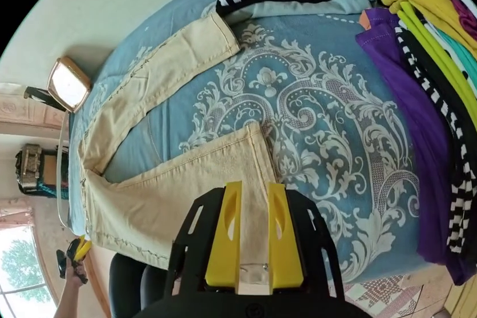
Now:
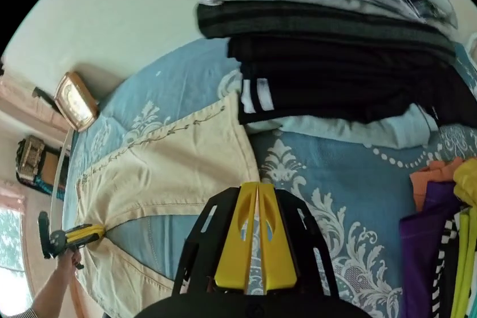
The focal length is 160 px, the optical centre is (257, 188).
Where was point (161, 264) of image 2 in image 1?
[160, 147]
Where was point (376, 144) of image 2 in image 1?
[326, 12]
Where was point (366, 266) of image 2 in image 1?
[343, 78]
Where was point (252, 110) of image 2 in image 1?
[226, 3]
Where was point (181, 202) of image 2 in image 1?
[177, 85]
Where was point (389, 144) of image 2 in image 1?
[337, 11]
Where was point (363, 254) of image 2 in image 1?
[337, 70]
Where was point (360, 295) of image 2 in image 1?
[350, 105]
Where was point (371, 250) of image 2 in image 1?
[344, 67]
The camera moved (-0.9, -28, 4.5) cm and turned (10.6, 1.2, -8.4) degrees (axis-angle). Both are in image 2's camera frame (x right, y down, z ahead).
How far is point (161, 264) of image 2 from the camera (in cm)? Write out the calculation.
In image 1: (160, 147)
Lens distortion: too large to triangulate
Depth ≈ 34.6 cm
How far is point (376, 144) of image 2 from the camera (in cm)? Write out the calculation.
In image 1: (326, 12)
Lens distortion: too large to triangulate
Depth ≈ 26.6 cm
